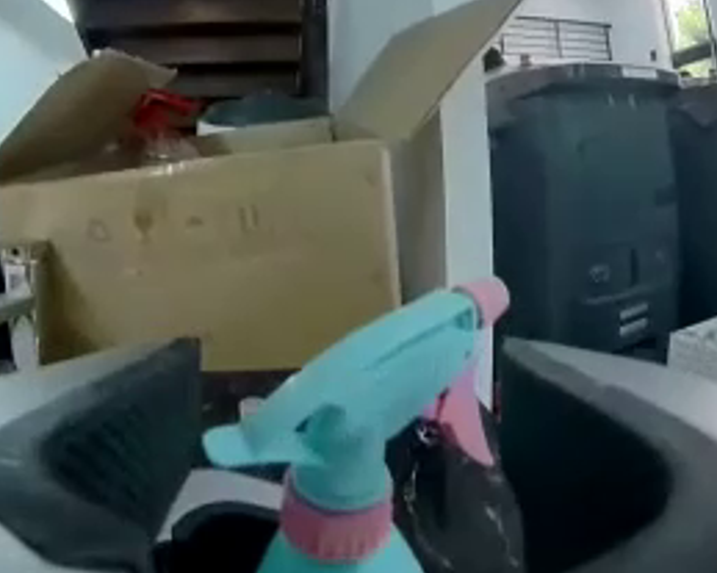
### depth from camera for pixel (322, 1)
I need it in feet.
6 ft.

### what depth is pixel (98, 9) at
I need it in feet.
5 ft.

### Distance of pixel (347, 76) from the lens, in feet?
5 ft.

### How far from the camera would you say pixel (521, 67) is, in feet?
3 ft.

